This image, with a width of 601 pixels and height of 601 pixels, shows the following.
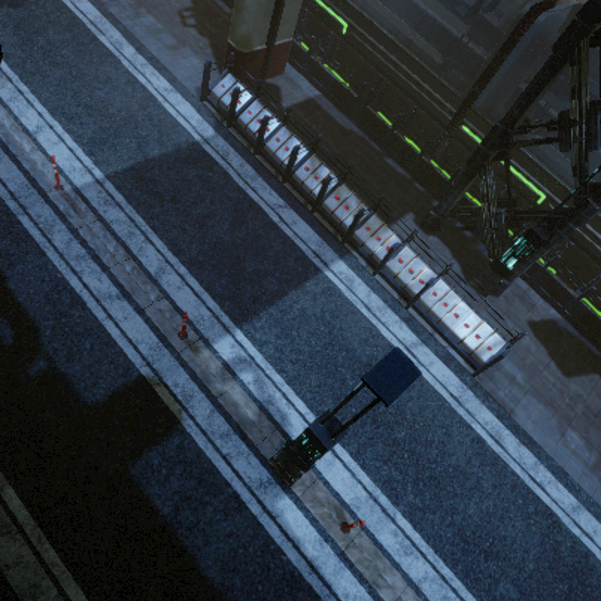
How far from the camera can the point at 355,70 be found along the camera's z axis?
53.9 ft

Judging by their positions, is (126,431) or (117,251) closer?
(126,431)

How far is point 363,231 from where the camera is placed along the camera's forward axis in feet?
41.3

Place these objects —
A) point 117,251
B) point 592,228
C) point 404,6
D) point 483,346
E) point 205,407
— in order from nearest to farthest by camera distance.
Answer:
point 205,407 → point 117,251 → point 483,346 → point 592,228 → point 404,6

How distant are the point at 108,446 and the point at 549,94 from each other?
13523 mm

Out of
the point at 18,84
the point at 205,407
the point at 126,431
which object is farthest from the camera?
the point at 18,84

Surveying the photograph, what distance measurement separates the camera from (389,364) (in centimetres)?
441

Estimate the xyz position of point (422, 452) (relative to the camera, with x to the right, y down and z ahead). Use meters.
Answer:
(2.64, 3.31, 10.26)

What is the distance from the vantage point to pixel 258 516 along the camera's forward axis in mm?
8674

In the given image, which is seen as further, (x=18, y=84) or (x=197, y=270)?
(x=18, y=84)

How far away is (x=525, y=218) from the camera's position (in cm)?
1164

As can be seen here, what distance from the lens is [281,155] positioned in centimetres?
1329

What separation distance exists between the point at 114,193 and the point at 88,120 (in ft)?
8.33

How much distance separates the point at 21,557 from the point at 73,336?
12.9 ft

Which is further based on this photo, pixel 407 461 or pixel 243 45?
pixel 243 45

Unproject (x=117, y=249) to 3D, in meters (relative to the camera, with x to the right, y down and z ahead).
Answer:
(-4.12, -1.12, 10.72)

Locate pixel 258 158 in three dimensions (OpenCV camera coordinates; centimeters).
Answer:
(-117, -394, 1347)

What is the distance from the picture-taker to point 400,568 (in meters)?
8.91

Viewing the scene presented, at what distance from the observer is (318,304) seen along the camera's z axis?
1150 centimetres

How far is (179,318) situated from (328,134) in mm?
7997

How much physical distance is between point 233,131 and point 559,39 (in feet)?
26.9

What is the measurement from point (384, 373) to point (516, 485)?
8107 millimetres

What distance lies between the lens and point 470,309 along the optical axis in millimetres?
11814
